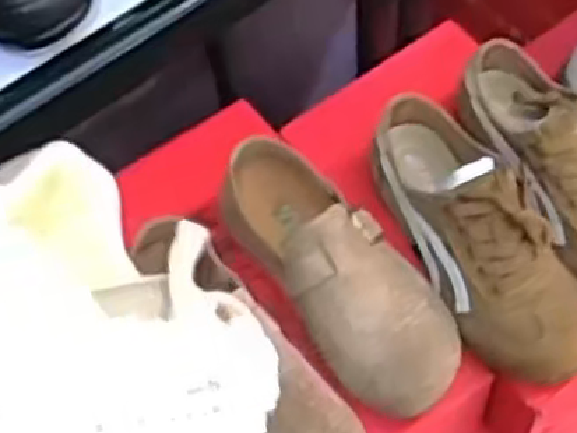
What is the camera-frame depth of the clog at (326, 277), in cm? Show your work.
Edge pixels: (245, 140), (435, 404)
Actual size across the view: about 22.3 cm
Apparent size = sqrt((435 - 245)^2 + (404 - 140)^2) = 325 px
Focal length: about 1000 px
Depth = focal length * actual size / apparent size = 1000 * 22.3 / 325 = 68.6 cm
